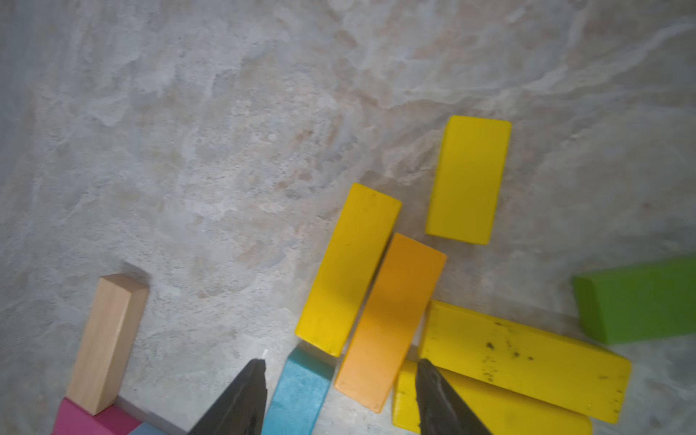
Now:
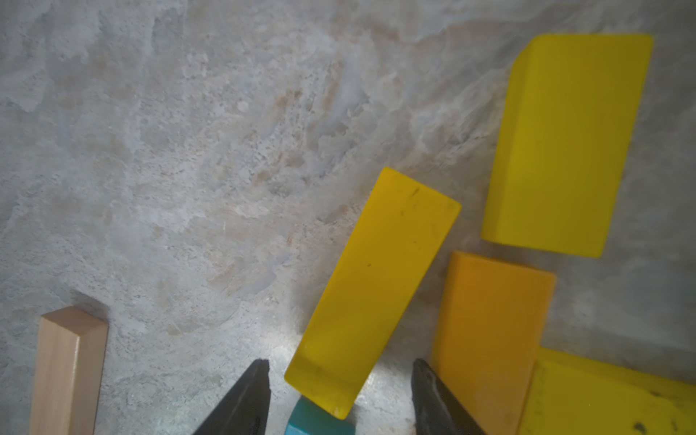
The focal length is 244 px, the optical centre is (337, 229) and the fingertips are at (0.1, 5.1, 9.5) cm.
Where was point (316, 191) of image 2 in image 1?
[318, 197]
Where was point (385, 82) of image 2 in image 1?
[367, 130]
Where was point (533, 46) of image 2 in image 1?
[450, 121]
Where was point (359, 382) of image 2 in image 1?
[346, 329]
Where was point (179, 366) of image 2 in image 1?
[203, 323]
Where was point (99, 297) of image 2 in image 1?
[144, 267]
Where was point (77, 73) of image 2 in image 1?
[152, 103]
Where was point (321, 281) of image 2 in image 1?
[317, 259]
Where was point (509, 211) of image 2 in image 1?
[436, 214]
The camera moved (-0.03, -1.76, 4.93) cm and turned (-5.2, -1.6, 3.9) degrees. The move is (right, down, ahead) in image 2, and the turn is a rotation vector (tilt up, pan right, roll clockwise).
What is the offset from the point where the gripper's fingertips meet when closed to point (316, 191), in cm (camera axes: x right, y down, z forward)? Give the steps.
Same point in image 1: (318, 197)
Lens distortion: small
Corrected for the turn = (318, 197) rotated by (5.2, 1.6, -3.9) degrees = (322, 175)
Disparity in y = 175 − 191 = -16 px
Pixels from centre = 175 − 229 = -54 px
Depth = (focal length × move down − pixels from centre × move ahead) ÷ disparity = (244 × (-1.76) − (-54) × 4.93) ÷ (-16) = (-429.44 − (-266.22)) ÷ (-16) = -163.22 ÷ (-16) = 10.2 cm
Right of the camera = (x − centre x) × depth ÷ focal length = (316 − 337) × 10.2 ÷ 244 = -0.9 cm
Down from the camera = (y − centre y) × depth ÷ focal length = (191 − 229) × 10.2 ÷ 244 = -1.6 cm
From the fingertips = (right, down, depth) − fingertips = (-0.9, -1.6, 10.2) − (0.1, 5.1, 9.5) = (-1.0, -6.7, 0.7) cm
If I closed now, would that point be between the fingertips? no
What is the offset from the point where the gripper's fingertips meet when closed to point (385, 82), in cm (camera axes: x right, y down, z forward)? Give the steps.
Same point in image 1: (367, 130)
Lens distortion: small, but non-square pixels can throw off triangulation
Estimated depth ≈ 10.1 cm
Right of the camera ≈ 2.0 cm
Down from the camera ≈ -5.7 cm
From the fingertips = (right, down, depth) − fingertips = (2.0, -5.7, 10.1) − (0.1, 5.1, 9.5) = (1.9, -10.8, 0.6) cm
If I closed now, would that point be between the fingertips? no
